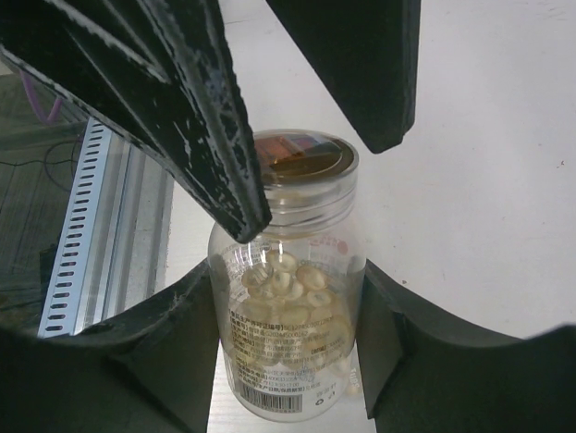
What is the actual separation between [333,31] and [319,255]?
0.07 m

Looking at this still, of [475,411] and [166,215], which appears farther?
[166,215]

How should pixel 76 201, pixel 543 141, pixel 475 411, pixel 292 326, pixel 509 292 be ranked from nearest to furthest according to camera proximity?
pixel 475 411 < pixel 292 326 < pixel 509 292 < pixel 543 141 < pixel 76 201

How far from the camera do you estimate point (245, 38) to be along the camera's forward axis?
0.49m

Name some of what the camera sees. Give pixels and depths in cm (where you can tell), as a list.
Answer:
- pills (291, 278): 10.0 cm
- clear bottle (287, 365)

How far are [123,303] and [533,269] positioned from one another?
0.39m

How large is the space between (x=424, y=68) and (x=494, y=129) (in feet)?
0.38

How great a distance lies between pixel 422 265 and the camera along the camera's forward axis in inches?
13.14

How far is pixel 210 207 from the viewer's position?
82 mm

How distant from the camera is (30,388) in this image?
0.04 m

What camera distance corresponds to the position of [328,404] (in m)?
0.13

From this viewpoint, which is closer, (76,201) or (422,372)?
(422,372)

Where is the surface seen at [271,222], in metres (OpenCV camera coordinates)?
(-0.004, 0.002, 0.092)

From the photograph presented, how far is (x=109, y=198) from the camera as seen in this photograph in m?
0.41

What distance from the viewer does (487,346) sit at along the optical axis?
46mm

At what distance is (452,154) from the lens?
1.243ft

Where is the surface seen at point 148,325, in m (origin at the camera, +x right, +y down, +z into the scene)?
(-0.030, 0.023, 0.078)

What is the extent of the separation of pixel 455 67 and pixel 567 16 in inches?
6.35
